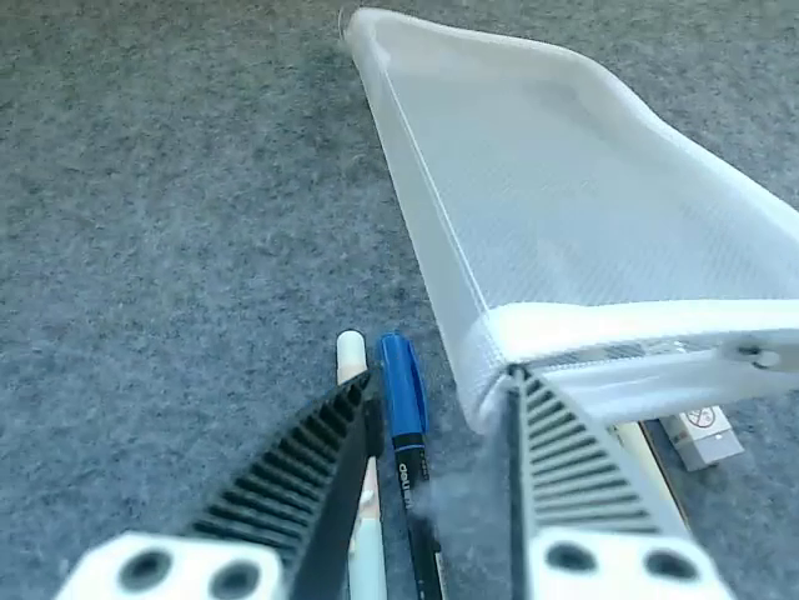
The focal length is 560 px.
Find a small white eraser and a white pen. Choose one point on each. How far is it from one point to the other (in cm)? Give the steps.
Small white eraser: at (699, 431), depth ≈ 20.7 cm
White pen: at (352, 363), depth ≈ 22.2 cm
Offset across the image ≈ 13.0 cm
Depth offset = 22.2 − 20.7 = 1.5 cm
Straight-line distance = √(offset across the image² + depth offset²) = √(13.0² + 1.5²) = 13.1 cm
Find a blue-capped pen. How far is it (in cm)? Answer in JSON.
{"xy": [402, 400], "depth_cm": 21.4}
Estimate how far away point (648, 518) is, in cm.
7.9
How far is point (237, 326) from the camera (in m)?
0.242
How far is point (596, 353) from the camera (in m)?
0.122
